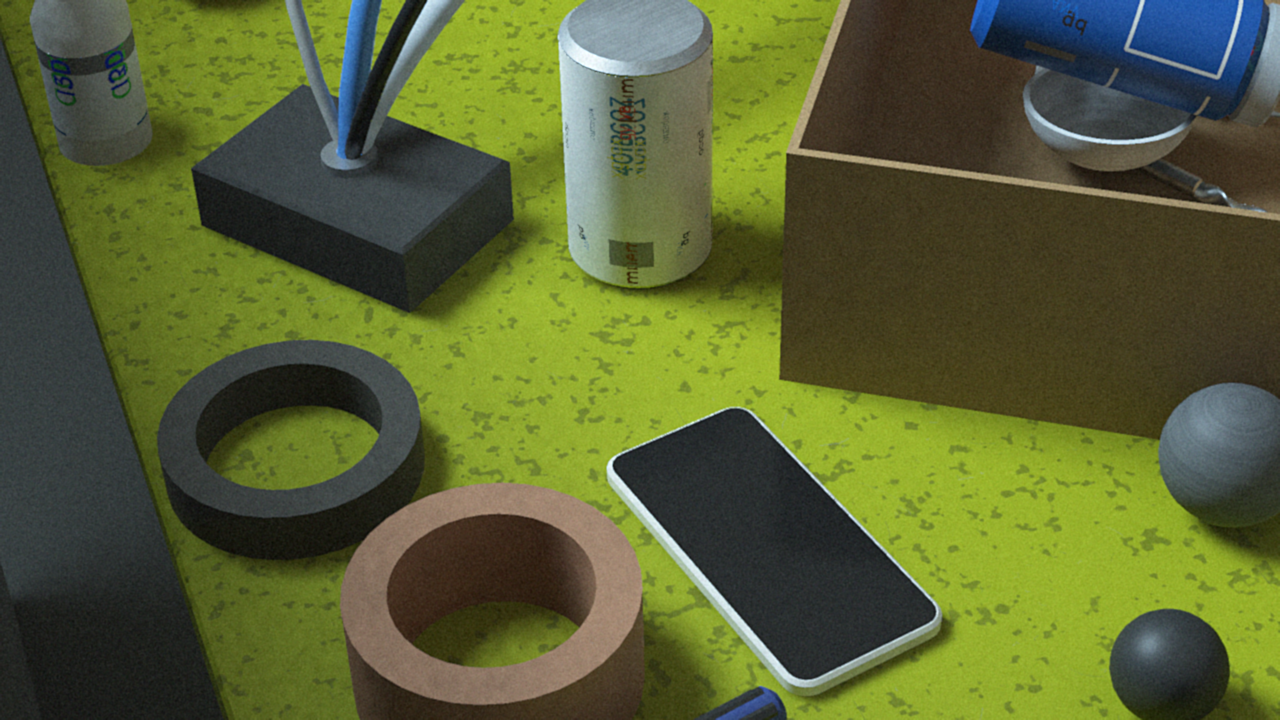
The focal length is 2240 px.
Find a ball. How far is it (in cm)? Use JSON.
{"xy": [1169, 666], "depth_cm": 79.1}
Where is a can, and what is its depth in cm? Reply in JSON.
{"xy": [638, 139], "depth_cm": 95.5}
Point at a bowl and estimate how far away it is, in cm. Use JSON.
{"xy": [1101, 123], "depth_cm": 107.7}
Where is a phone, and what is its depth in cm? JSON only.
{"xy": [774, 551], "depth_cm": 87.7}
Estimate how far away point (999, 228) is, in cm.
88.4
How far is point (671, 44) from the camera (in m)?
0.943
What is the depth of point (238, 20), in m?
1.190
